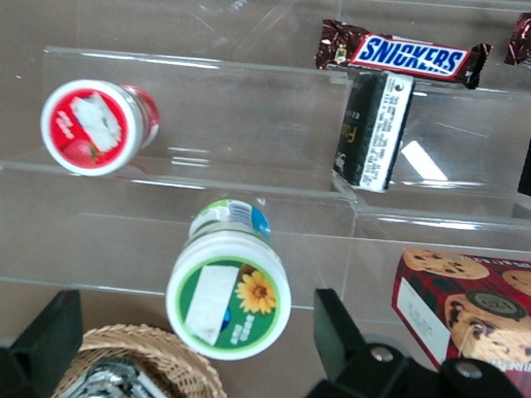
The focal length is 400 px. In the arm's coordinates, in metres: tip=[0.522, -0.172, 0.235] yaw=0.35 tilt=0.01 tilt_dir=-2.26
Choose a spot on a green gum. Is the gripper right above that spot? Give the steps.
Green gum: at (229, 301)
Spot straight below the gripper: (202, 276)
Error right in the image ~ 0.011 m
Error up in the image ~ -0.010 m
Image right, in the arm's axes = (cos(yaw), sin(yaw)) = (cos(0.35), sin(0.35)) = (0.939, 0.343)
Image up, in the arm's axes = (-sin(yaw), cos(yaw)) = (-0.343, 0.939)
Move = error right * image right + error up * image up = 0.011 * (0.939, 0.343) + (-0.010) * (-0.343, 0.939) = (0.014, -0.006) m
New position = tip + move = (0.522, -0.172) + (0.014, -0.006) = (0.536, -0.178) m
Distance to move = sqrt(0.014**2 + (-0.006)**2) = 0.015 m
Lined up (within 0.02 m)? 0.015 < 0.02, so yes
